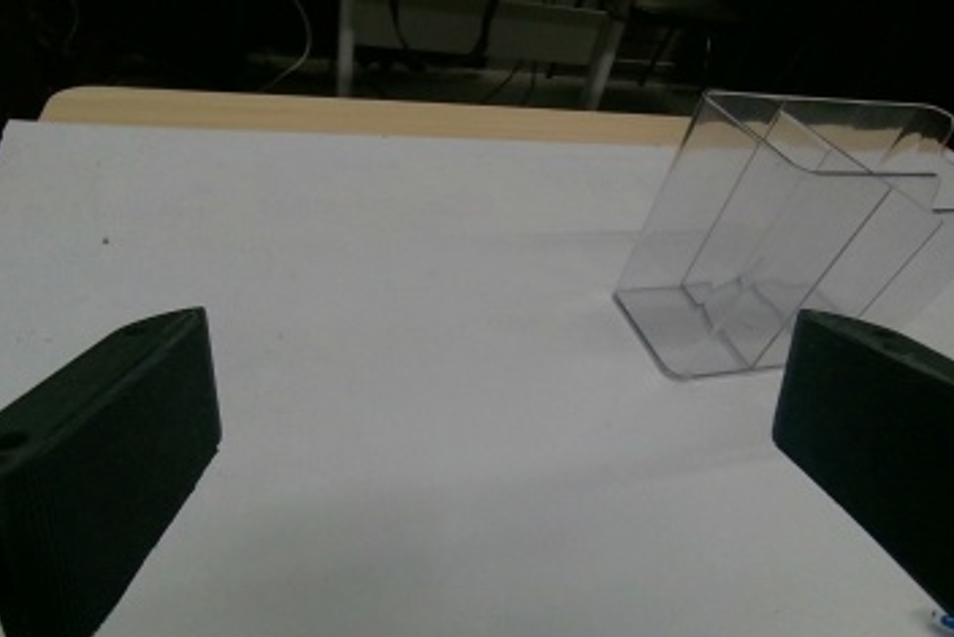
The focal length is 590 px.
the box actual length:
0.165 meters
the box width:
0.112 meters
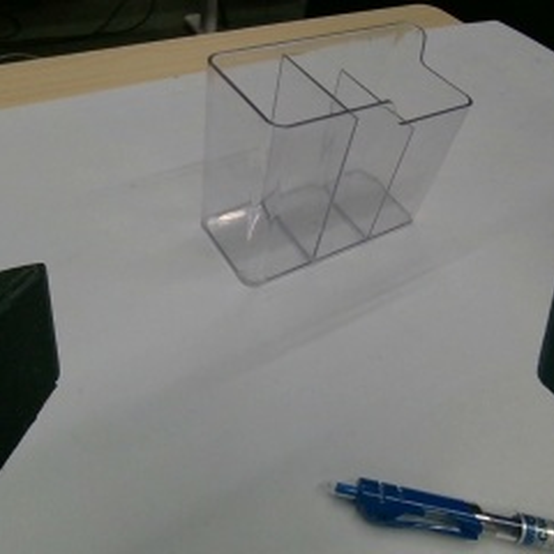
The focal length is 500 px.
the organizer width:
0.137 meters
